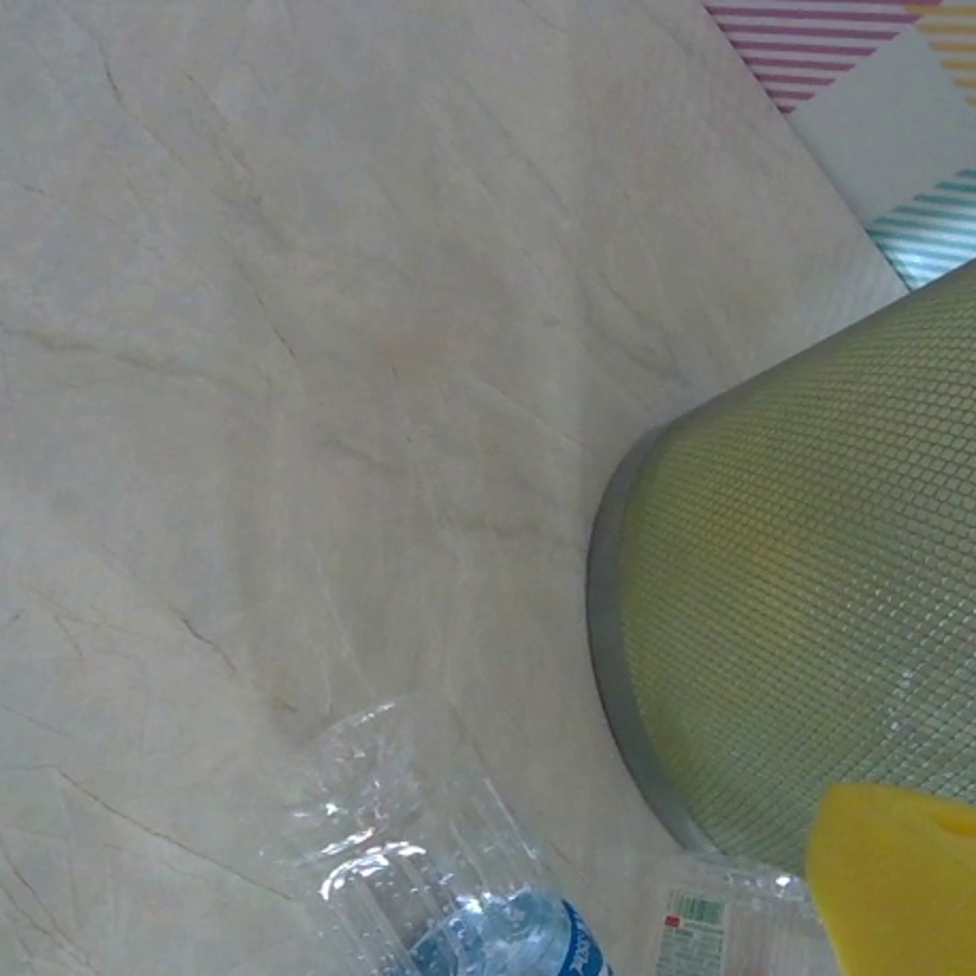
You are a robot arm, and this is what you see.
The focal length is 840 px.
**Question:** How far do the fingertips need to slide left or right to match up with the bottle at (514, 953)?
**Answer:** Right: 3.3 cm.

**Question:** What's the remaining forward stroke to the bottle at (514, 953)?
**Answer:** 7.1 cm.

